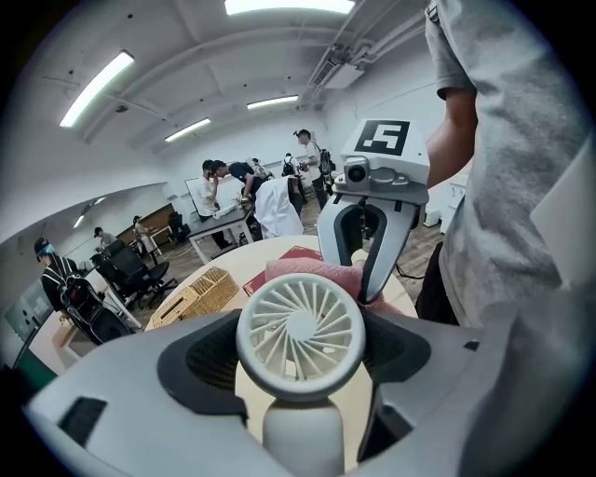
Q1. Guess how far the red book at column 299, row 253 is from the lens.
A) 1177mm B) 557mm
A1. B

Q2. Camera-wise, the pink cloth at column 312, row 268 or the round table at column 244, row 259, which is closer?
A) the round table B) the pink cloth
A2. B

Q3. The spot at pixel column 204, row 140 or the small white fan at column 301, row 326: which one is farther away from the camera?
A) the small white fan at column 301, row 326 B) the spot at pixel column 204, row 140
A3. B

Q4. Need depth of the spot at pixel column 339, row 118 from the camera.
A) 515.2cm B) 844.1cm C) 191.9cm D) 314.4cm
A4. D

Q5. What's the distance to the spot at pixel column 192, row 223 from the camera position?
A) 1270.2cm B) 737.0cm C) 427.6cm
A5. C

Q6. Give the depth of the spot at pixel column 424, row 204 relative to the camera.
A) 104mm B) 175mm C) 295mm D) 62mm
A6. A

